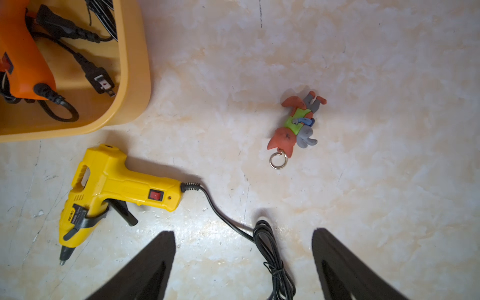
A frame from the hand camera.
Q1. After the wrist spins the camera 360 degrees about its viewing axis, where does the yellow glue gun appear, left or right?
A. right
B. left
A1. B

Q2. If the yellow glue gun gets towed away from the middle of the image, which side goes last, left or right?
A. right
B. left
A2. A

